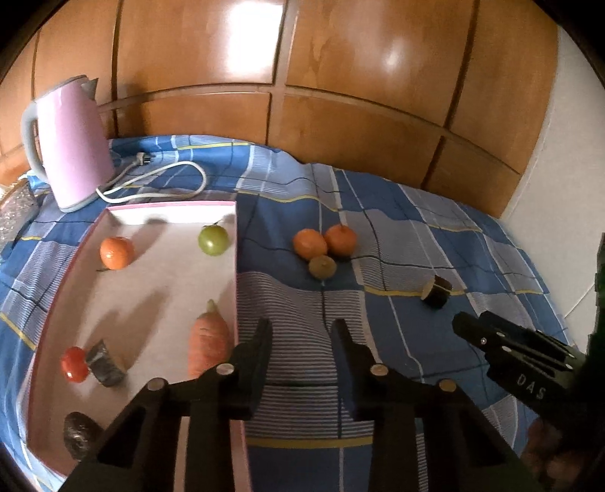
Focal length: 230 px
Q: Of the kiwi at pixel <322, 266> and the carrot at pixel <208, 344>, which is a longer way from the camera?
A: The kiwi.
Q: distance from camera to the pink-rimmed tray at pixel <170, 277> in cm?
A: 20.7 centimetres.
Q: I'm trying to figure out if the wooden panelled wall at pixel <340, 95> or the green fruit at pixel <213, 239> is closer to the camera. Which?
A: The green fruit.
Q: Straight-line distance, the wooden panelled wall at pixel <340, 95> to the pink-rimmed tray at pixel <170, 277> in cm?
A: 43.7 centimetres.
